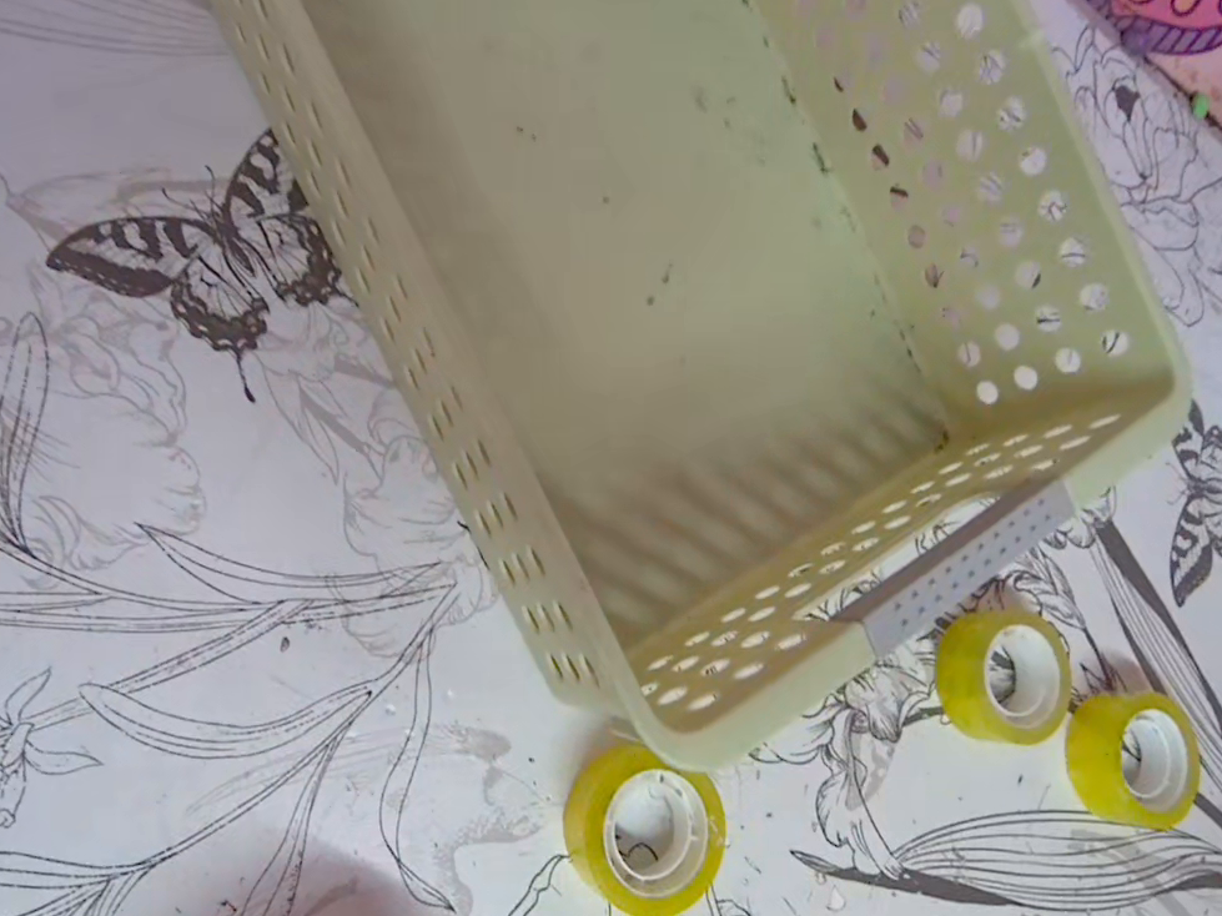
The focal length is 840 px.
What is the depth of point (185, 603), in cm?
24.2
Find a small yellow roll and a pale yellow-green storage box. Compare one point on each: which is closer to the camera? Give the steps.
Small yellow roll: pixel (640, 818), depth ≈ 27.5 cm
Pale yellow-green storage box: pixel (665, 100), depth ≈ 31.1 cm
Compare the depths: 27.5 < 31.1
Answer: small yellow roll
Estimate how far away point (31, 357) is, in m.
0.238
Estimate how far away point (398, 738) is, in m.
0.256
